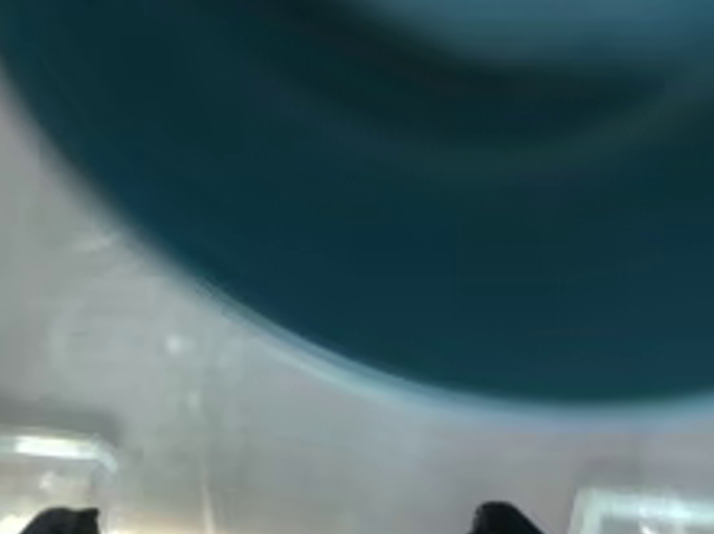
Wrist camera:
Q: Need the camera-distance difference: the spot at pixel (119, 467) minus the spot at pixel (575, 376). Use inches. Round it.
A: 3 in
Q: How far from the camera would you say the spot at pixel (585, 294) is, in inches? Round it.
A: 6 in
Q: What distance is the spot at pixel (529, 213) from the camera at, in inches? Round it.
A: 7 in
Q: What depth would a depth sensor at the camera report for the spot at pixel (396, 340), in inches? Round it.
A: 6 in
